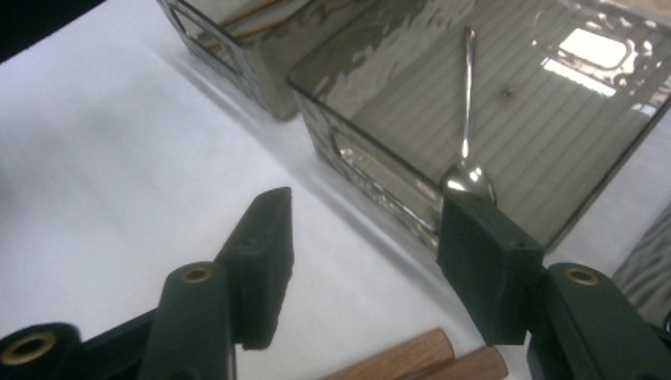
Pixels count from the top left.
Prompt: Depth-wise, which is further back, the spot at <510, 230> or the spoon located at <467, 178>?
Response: spoon located at <467, 178>

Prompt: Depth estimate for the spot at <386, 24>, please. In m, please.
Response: 0.230

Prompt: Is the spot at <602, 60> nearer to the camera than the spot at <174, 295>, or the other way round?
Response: spot at <174, 295>

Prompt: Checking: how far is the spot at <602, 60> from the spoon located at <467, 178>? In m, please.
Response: 0.143

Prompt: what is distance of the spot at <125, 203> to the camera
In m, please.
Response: 0.260

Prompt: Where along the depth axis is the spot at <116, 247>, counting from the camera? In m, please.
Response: 0.244

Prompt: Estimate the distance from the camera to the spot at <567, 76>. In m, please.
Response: 0.251

